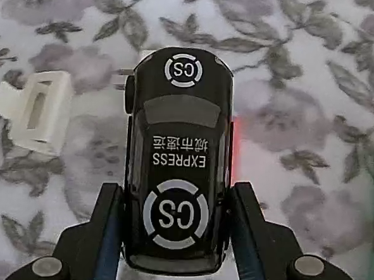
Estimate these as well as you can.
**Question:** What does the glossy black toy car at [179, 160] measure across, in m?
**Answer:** 0.030 meters

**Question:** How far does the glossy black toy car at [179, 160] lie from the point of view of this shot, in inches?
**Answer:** 4.1 inches

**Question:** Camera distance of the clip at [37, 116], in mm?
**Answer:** 239 millimeters

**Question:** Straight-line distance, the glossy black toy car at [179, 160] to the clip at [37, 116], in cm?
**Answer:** 16.2 centimeters

